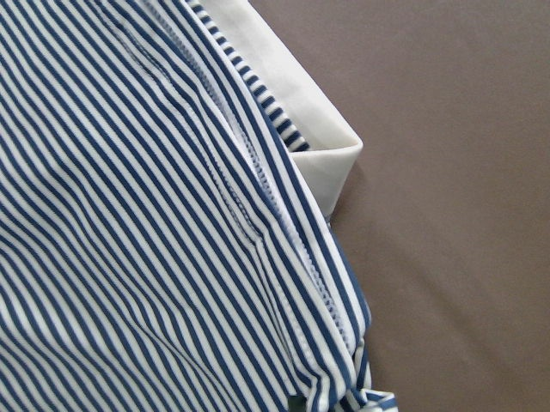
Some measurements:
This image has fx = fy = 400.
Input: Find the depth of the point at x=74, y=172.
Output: 19 centimeters
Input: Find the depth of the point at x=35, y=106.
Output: 20 centimeters
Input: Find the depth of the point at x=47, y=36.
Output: 20 centimeters
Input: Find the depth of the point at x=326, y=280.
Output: 16 centimeters
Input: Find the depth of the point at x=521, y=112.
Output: 19 centimeters
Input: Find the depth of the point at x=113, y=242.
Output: 19 centimeters
